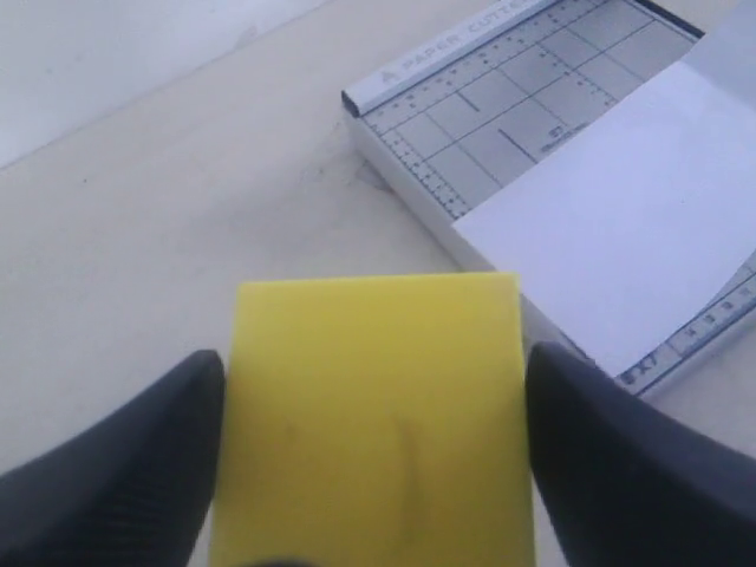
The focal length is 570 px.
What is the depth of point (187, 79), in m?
0.425
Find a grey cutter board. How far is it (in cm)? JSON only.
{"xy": [450, 135], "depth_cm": 30.7}
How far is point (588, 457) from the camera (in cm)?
9.1
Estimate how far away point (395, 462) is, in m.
0.079
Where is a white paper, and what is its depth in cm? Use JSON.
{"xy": [623, 233], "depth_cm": 26.0}
